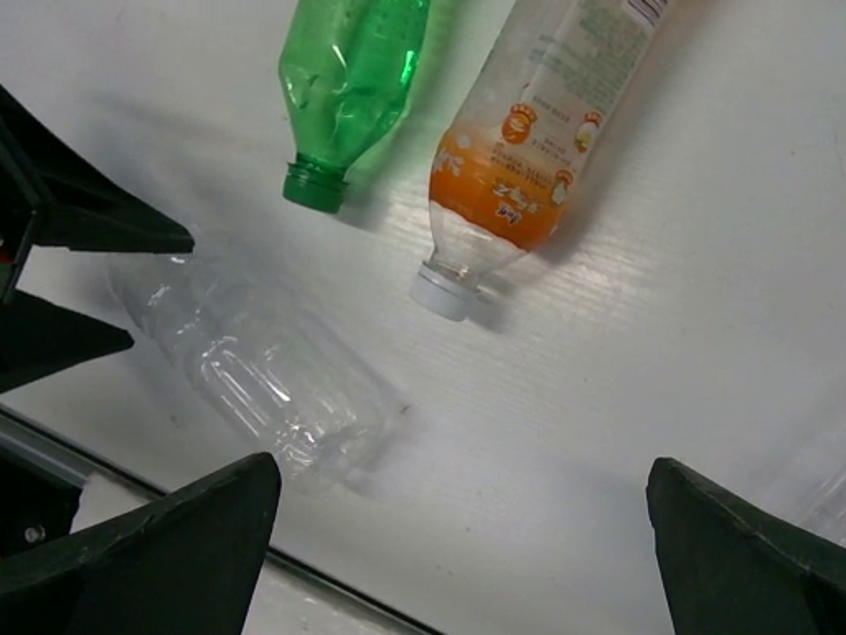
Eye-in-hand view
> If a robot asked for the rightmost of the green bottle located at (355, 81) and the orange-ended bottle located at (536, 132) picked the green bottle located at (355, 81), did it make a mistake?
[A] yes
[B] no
A
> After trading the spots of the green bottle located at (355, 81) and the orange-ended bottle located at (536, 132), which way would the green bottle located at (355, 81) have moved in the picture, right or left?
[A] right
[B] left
A
